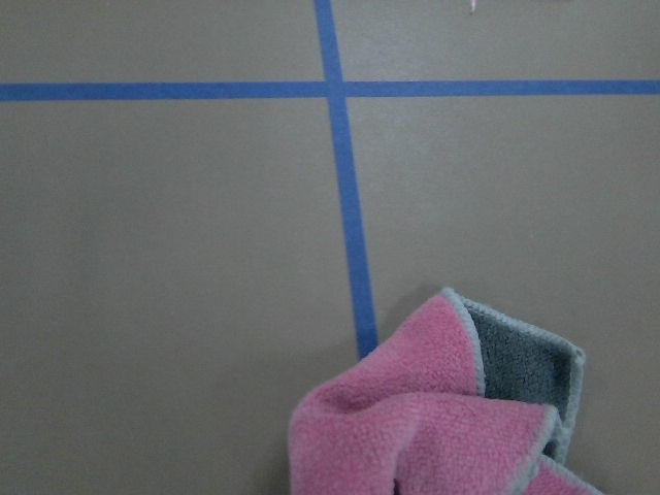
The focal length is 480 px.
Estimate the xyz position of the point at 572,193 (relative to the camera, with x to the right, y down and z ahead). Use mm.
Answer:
(130, -28, 257)

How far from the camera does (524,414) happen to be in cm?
17.8

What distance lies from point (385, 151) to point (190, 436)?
0.538 ft

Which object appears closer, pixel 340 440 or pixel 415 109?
pixel 340 440

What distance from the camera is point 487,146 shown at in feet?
0.849

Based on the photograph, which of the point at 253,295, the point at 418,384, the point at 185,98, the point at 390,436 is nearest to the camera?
the point at 390,436

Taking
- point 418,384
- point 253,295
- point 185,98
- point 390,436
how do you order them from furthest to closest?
point 185,98, point 253,295, point 418,384, point 390,436

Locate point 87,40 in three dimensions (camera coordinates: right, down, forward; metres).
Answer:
(-0.127, -0.107, 0.248)

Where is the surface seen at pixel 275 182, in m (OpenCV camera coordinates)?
(-0.028, -0.032, 0.237)

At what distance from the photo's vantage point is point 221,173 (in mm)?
234

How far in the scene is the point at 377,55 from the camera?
26.8cm

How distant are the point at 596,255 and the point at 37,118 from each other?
289 millimetres

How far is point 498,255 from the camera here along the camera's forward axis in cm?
24.0

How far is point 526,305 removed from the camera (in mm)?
234

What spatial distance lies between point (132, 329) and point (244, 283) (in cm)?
5.2

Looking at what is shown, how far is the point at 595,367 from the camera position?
8.99 inches

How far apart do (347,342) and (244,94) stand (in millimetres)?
138

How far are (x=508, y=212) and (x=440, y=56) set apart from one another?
0.100 m

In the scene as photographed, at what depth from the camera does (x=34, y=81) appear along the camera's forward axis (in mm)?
237

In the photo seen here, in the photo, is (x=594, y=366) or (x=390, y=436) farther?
(x=594, y=366)

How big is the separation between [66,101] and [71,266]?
0.281ft

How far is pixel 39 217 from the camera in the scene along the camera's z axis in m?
0.217
